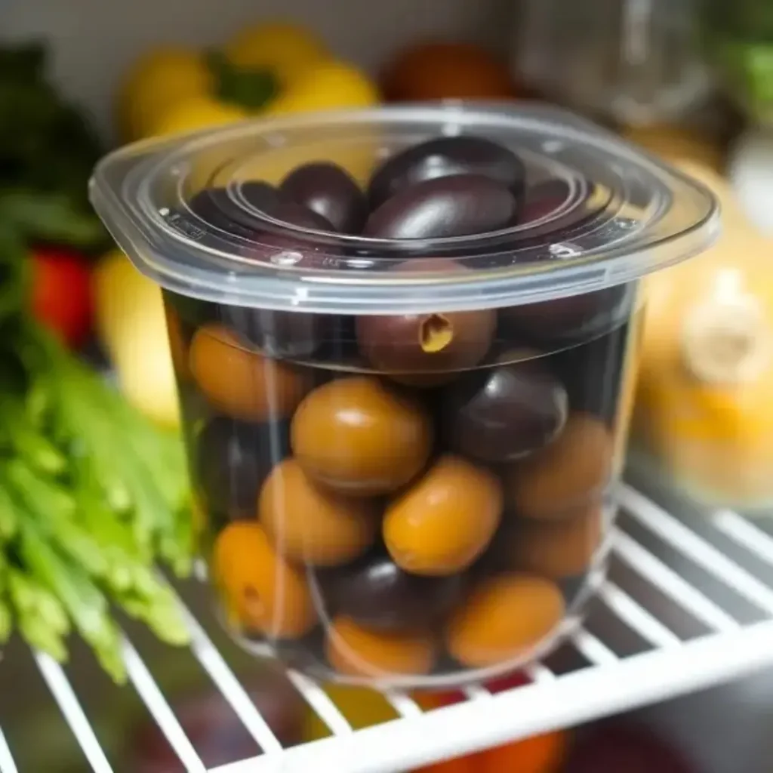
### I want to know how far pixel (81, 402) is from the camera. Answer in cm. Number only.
37.8

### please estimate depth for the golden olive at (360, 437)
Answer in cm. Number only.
30.7

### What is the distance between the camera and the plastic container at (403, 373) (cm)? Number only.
30.6

